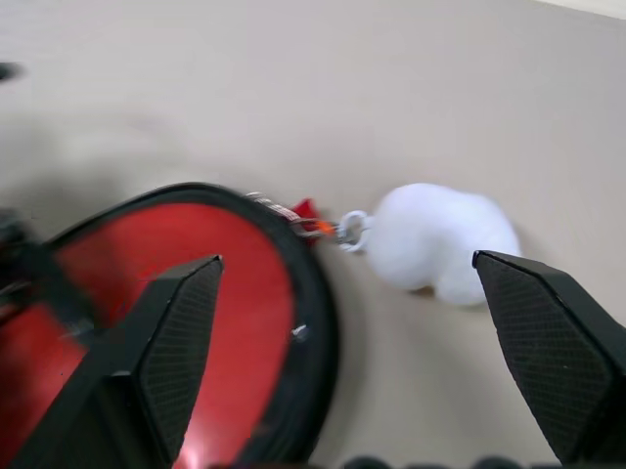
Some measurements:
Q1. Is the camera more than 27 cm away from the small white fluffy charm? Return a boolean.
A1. False

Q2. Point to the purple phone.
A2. I'd need a view that shows the purple phone, and this one doesn't.

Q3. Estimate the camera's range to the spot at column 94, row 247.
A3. Looks like 21.3 cm.

